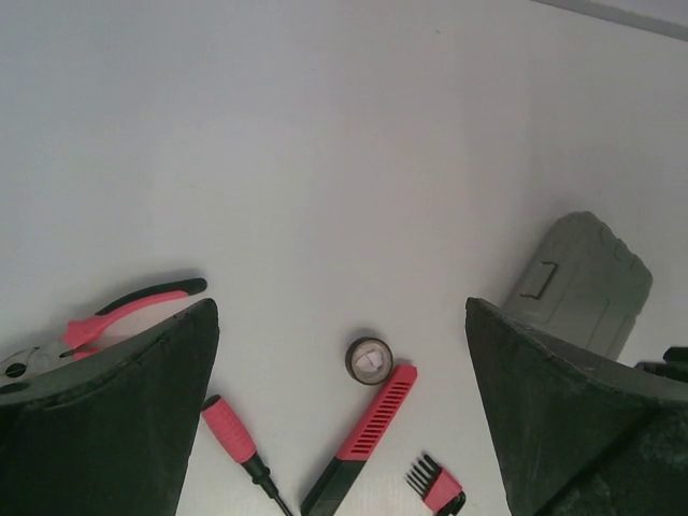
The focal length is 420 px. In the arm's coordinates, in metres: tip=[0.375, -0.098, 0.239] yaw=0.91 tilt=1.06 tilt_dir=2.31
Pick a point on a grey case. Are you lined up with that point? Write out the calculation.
Grey case: at (582, 290)
Going straight down, the gripper lands at: (268, 319)
Error right in the picture ≈ 0.299 m
Error up in the picture ≈ 0.026 m
Picture right, in the arm's axes = (cos(yaw), sin(yaw)) = (cos(0.91), sin(0.91)) = (0.614, 0.790)
Picture up, in the arm's axes = (-sin(yaw), cos(yaw)) = (-0.790, 0.614)
Move = error right × picture right + error up × picture up = 0.299 × (0.614, 0.790) + 0.026 × (-0.790, 0.614) = (0.163, 0.252) m
New position = tip + move = (0.375, -0.098) + (0.163, 0.252) = (0.538, 0.154) m
Distance to move = √(0.163² + 0.252²) = 0.300 m
Lined up (within 0.02 m)? 0.300 ≥ 0.02, so no
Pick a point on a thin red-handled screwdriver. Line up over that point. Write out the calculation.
Thin red-handled screwdriver: at (223, 421)
Going straight down, the gripper lands at: (268, 319)
Error right in the picture ≈ -0.036 m
Error up in the picture ≈ -0.080 m
Picture right, in the arm's axes = (cos(yaw), sin(yaw)) = (cos(0.91), sin(0.91)) = (0.614, 0.790)
Picture up, in the arm's axes = (-sin(yaw), cos(yaw)) = (-0.790, 0.614)
Move = error right × picture right + error up × picture up = -0.036 × (0.614, 0.790) + (-0.080) × (-0.790, 0.614) = (0.041, -0.078) m
New position = tip + move = (0.375, -0.098) + (0.041, -0.078) = (0.416, -0.176) m
Distance to move = √(0.041² + (-0.078)²) = 0.088 m
Lined up to begin with (within 0.02 m)? 0.088 ≥ 0.02, so no
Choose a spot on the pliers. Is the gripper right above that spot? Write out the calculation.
Pliers: at (37, 360)
Going straight down, the gripper lands at: (268, 319)
Error right in the picture ≈ -0.166 m
Error up in the picture ≈ -0.030 m
Picture right, in the arm's axes = (cos(yaw), sin(yaw)) = (cos(0.91), sin(0.91)) = (0.614, 0.790)
Picture up, in the arm's axes = (-sin(yaw), cos(yaw)) = (-0.790, 0.614)
Move = error right × picture right + error up × picture up = -0.166 × (0.614, 0.790) + (-0.030) × (-0.790, 0.614) = (-0.078, -0.150) m
New position = tip + move = (0.375, -0.098) + (-0.078, -0.150) = (0.297, -0.248) m
Distance to move = √((-0.078)² + (-0.150)²) = 0.169 m
Lined up (within 0.02 m)? 0.169 ≥ 0.02, so no
